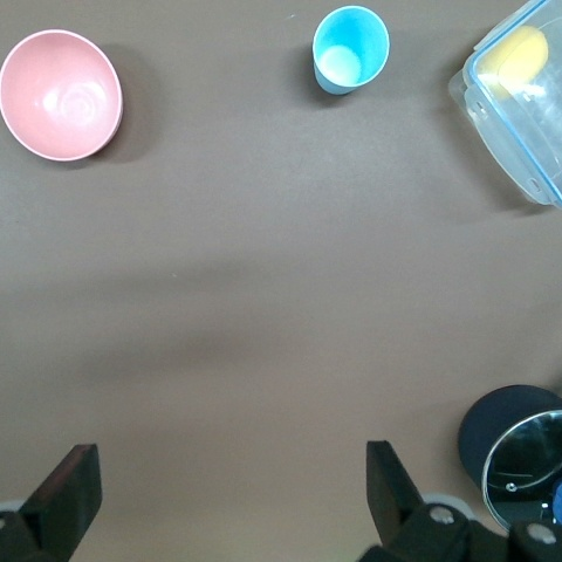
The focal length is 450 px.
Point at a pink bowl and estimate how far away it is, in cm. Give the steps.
Position in the image: (57, 88)
Edge pixels: (5, 122), (112, 69)
Size in the image = sqrt((112 - 5)**2 + (122 - 69)**2) = 119 px
Real size ~ 13.1 cm
Distance = focal length * real size / size in the image = 450 * 13.1 / 119 = 49.5 cm
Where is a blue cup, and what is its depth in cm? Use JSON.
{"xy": [351, 38], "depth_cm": 49.5}
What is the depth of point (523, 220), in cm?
55.4
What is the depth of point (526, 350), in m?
0.586
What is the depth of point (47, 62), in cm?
49.9
